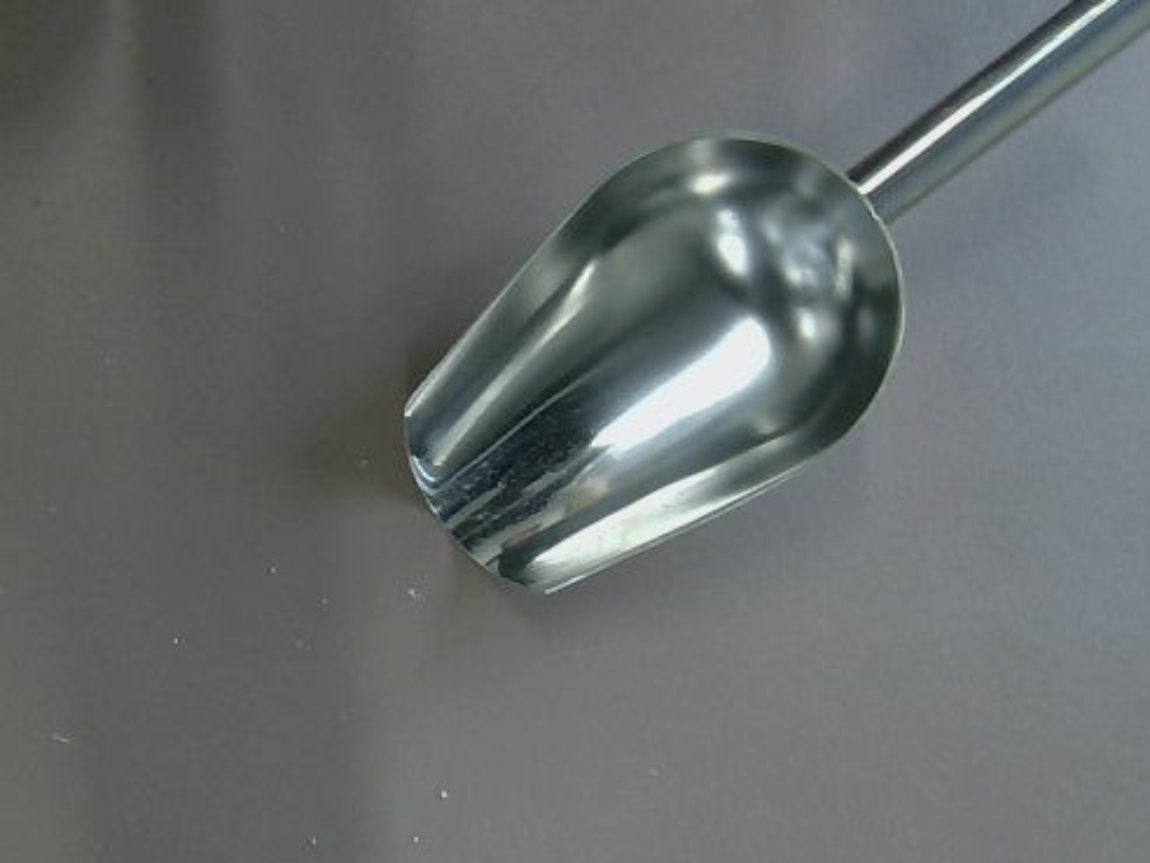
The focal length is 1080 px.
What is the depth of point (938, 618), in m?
0.328
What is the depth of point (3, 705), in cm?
33.5
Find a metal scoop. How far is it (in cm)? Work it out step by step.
Pixel: (655, 361)
Edges: (696, 141), (898, 343)
Apparent size = √((898 − 696)² + (343 − 141)²) = 286 px
Actual size ≈ 7.8 cm
Distance = focal length × actual size / apparent size = 1080 × 7.8 / 286 = 29.5 cm
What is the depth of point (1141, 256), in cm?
32.8
